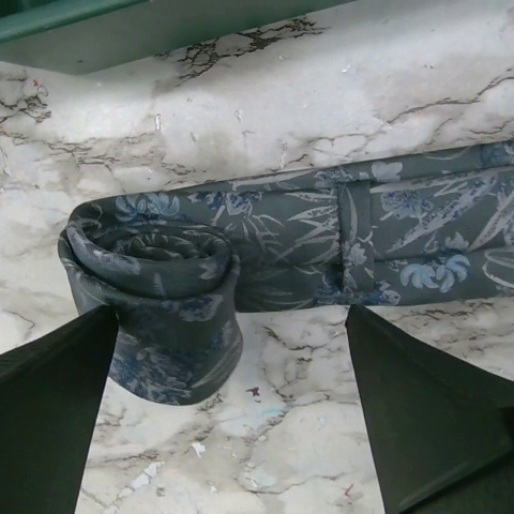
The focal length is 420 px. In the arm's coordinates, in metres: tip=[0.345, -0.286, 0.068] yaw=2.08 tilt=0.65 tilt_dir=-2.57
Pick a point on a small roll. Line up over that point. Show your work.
Small roll: at (156, 284)
Where the gripper would land: (232, 313)
Offset right in the image: about -0.023 m
Offset up in the image: about 0.014 m
Image right, in the arm's axes = (cos(yaw), sin(yaw)) = (cos(2.08), sin(2.08)) = (-0.487, 0.873)
Image up, in the arm's axes = (-sin(yaw), cos(yaw)) = (-0.873, -0.487)
Move = offset right * image right + offset up * image up = -0.023 * (-0.487, 0.873) + 0.014 * (-0.873, -0.487) = (-0.001, -0.027) m
Target = tip + move = (0.345, -0.286) + (-0.001, -0.027) = (0.344, -0.313) m
Length of the move = sqrt((-0.001)^2 + (-0.027)^2) = 0.027 m
Lined up to begin with (within 0.02 m)? 0.027 >= 0.02, so no
